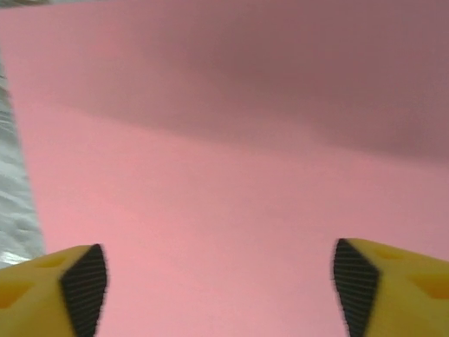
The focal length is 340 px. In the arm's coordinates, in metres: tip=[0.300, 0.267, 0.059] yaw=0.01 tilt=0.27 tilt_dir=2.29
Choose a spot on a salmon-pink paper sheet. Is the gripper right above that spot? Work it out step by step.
Salmon-pink paper sheet: pixel (211, 135)
Where the gripper would land: (237, 191)
Offset right in the image ~ -0.010 m
Offset up in the image ~ 0.023 m
Image right, in the arm's axes = (cos(yaw), sin(yaw)) = (cos(0.01), sin(0.01)) = (1.000, 0.010)
Image up, in the arm's axes = (-sin(yaw), cos(yaw)) = (-0.010, 1.000)
Move = offset right * image right + offset up * image up = -0.010 * (1.000, 0.010) + 0.023 * (-0.010, 1.000) = (-0.010, 0.023) m
Target = tip + move = (0.300, 0.267) + (-0.010, 0.023) = (0.290, 0.290) m
Distance to move = sqrt((-0.010)**2 + 0.023**2) = 0.025 m
Lined up (within 0.02 m)? 0.025 >= 0.02, so no
